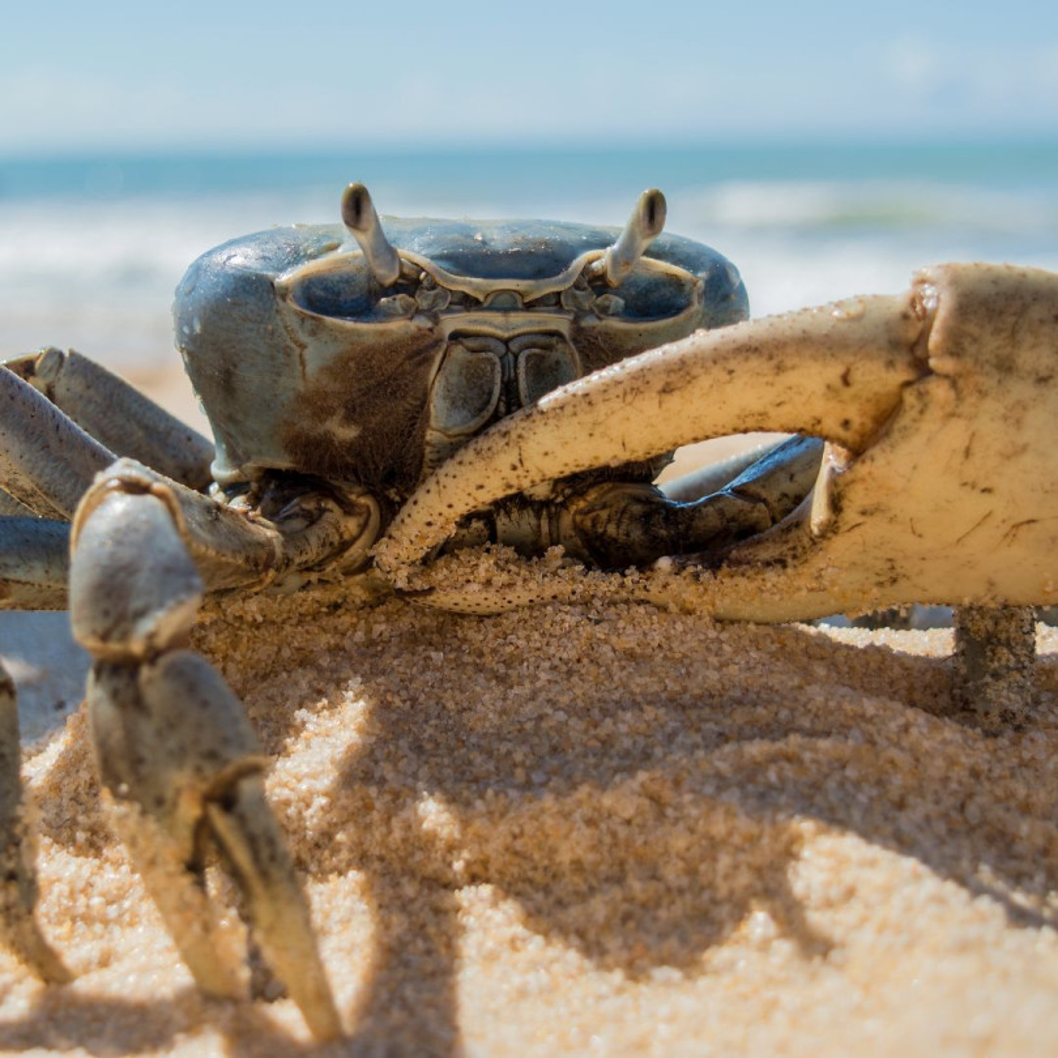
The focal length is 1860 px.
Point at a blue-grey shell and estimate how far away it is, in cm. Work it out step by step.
Position in the image: (370, 363)
Endpoints: (190, 375), (730, 265)
Size in the image = sqrt((730 - 190)^2 + (375 - 265)^2) = 551 px
Physical size: about 8.2 cm
Distance = focal length * physical size / size in the image = 1860 * 8.2 / 551 = 27.7 cm
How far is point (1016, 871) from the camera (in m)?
0.22
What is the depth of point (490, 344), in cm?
26.7
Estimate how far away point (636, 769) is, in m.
0.24
